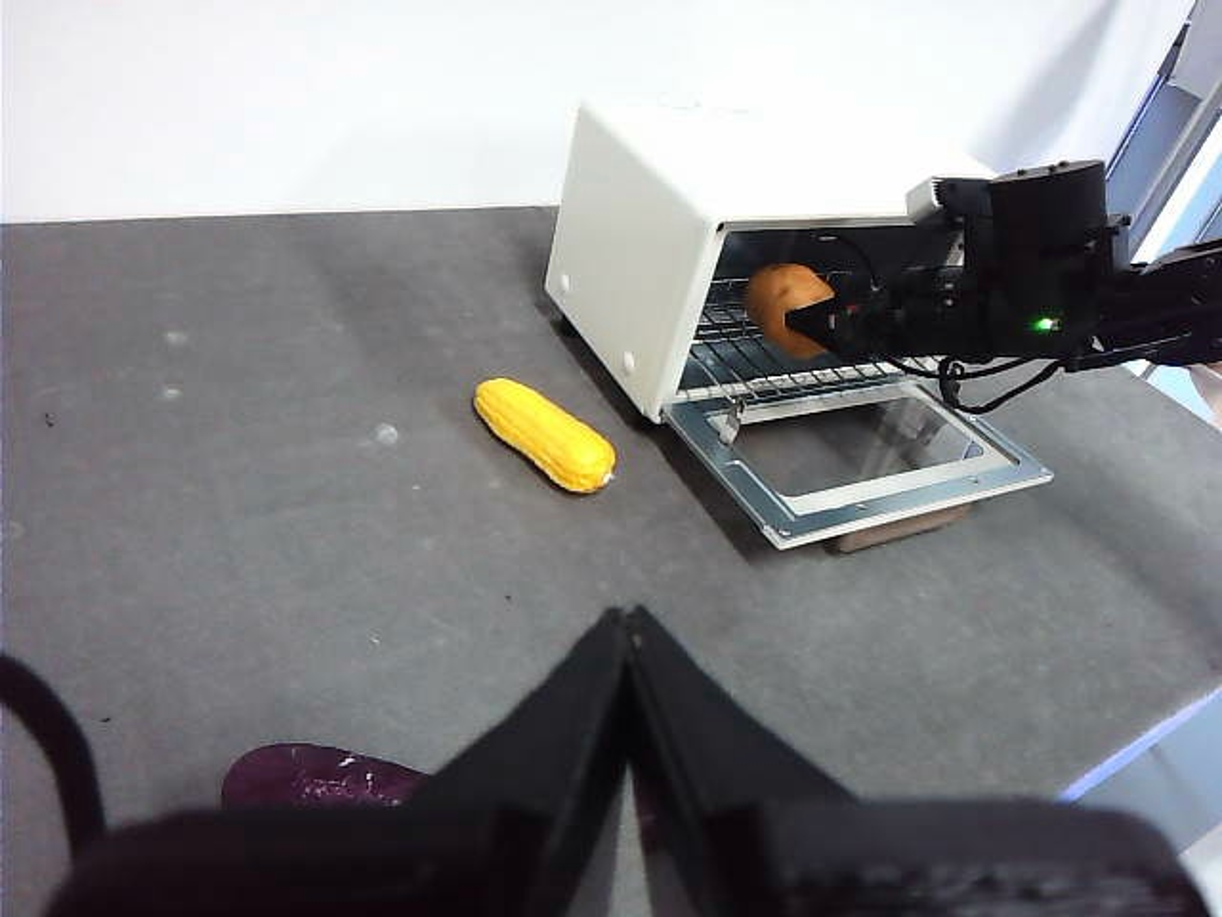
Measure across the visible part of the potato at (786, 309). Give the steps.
Actual size ≈ 6.6 cm
Edge pixels: (780, 345), (795, 265)
Size in pixels = √((795 - 780)² + (345 - 265)²) = 81 px
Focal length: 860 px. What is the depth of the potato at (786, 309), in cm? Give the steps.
Depth = focal length · actual size / size in pixels = 860 · 6.6 / 81 = 70.1 cm
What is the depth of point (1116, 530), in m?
0.750
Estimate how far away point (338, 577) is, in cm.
52.0
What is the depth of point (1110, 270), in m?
0.503
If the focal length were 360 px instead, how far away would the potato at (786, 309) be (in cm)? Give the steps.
Depth = focal length · actual size / size in pixels = 360 · 6.6 / 81 = 29.3 cm
